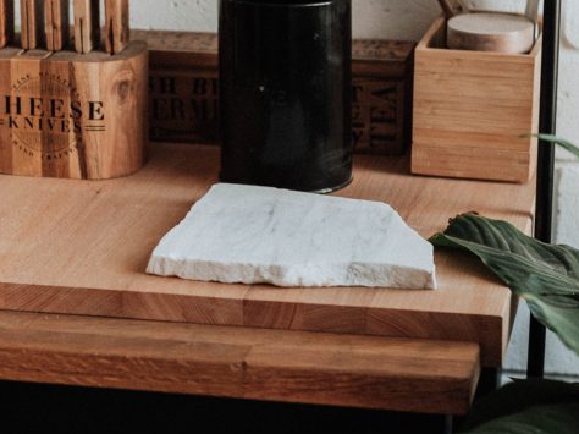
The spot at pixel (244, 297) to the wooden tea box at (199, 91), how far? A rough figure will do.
around 1 foot
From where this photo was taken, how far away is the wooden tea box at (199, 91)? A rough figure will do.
around 6 feet
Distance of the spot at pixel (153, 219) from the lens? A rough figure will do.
around 6 feet
